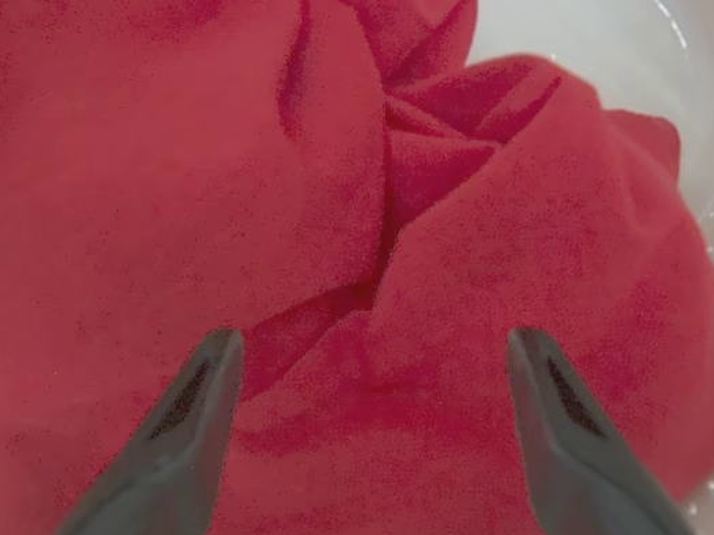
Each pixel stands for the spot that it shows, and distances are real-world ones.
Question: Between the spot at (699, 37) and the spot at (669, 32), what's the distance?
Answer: Around 0.3 inches.

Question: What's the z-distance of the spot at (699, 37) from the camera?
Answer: The camera is 7.1 inches from the spot at (699, 37).

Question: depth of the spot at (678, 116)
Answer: That's 7.2 inches.

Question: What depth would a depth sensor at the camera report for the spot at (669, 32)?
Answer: I'd say 7.3 inches.

